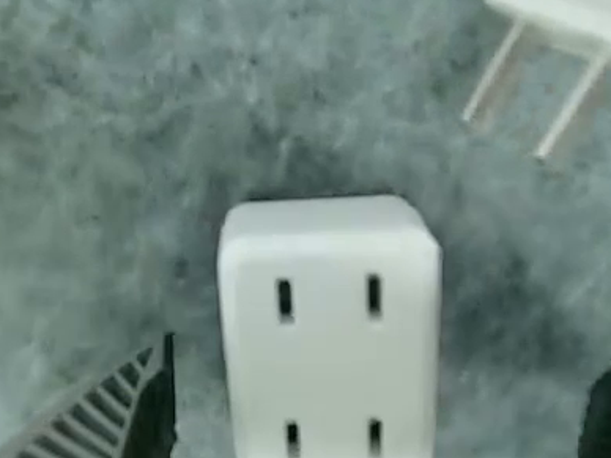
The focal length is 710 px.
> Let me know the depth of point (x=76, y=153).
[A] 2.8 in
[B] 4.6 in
B
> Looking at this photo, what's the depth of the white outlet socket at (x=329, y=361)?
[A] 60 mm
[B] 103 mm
B
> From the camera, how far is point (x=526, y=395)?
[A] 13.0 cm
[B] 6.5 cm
A
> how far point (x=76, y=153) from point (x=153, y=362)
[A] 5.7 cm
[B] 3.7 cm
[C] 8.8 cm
B
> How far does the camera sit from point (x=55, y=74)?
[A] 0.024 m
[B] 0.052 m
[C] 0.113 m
C
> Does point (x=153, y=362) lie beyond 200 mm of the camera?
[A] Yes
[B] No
B
